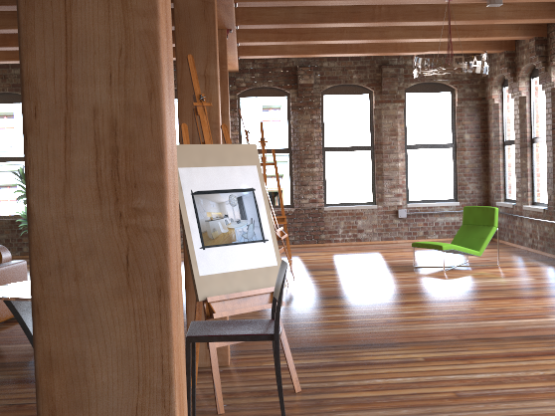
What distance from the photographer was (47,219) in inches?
73.1

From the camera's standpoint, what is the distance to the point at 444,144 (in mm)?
15738

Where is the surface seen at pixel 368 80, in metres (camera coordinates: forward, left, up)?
(15.46, -1.60, 2.25)

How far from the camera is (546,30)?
12187mm

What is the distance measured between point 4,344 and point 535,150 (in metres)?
8.90

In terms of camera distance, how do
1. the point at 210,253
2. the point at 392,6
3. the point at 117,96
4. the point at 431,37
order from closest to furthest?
the point at 117,96 < the point at 210,253 < the point at 392,6 < the point at 431,37

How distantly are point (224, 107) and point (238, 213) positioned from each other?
5.26 metres

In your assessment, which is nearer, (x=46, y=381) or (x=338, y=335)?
(x=46, y=381)

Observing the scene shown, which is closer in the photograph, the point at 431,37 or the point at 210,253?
the point at 210,253

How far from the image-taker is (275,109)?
15646 millimetres

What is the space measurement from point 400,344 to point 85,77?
531 cm

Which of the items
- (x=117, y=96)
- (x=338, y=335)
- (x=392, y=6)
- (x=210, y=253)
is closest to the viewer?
(x=117, y=96)

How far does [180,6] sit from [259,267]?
198cm

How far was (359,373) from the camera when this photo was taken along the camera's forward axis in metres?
5.92

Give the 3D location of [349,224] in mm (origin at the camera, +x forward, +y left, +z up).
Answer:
(15601, -1283, -292)

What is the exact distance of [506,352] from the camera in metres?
6.36

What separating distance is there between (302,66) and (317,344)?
362 inches

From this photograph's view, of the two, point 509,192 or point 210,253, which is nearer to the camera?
point 210,253

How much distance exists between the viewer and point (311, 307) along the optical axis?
884 centimetres

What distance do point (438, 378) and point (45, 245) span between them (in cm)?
425

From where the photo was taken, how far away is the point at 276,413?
5.06m

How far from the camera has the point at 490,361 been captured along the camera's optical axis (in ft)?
20.0

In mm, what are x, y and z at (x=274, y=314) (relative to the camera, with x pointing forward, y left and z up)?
(4064, 15, -493)
